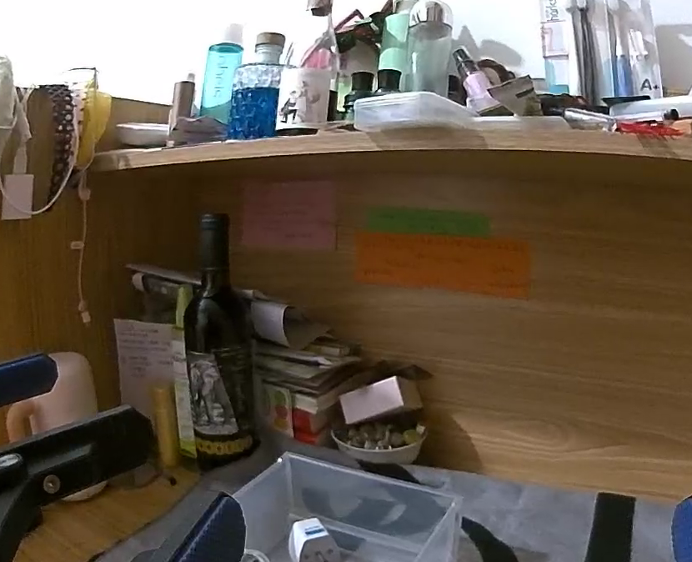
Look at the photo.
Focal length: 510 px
- What's the distance to the point at (x=594, y=547) from the camera position in centimetres? Roughly is fine.
- 38 cm
- distance the point at (x=381, y=326) and the point at (x=630, y=479)
Give it in centimetres. Roughly is fine.
- 35 cm
- How much is the distance from the point at (x=13, y=304) to the point at (x=594, y=547) in centimetres? Roughly is fine.
- 64 cm
- what is distance of the point at (x=13, y=304) to the camera
Give it in centimetres. Roughly is fine.
- 48 cm
- Estimate depth: the point at (x=214, y=459). Give it in centimetres. Roughly is fine.
- 51 cm
